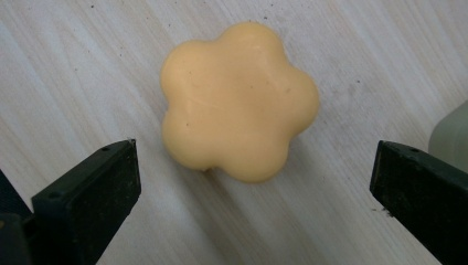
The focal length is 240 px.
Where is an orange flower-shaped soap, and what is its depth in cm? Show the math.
Position in the image: (240, 102)
Opposite edges: (182, 43), (282, 167)
Size in the image = √((282 - 182)² + (167 - 43)²) = 159 px
True size ≈ 6.1 cm
Depth = focal length · true size / size in the image = 240 · 6.1 / 159 = 9.2 cm
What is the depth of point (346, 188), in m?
0.12
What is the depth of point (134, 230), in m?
0.12
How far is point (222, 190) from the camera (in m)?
0.12
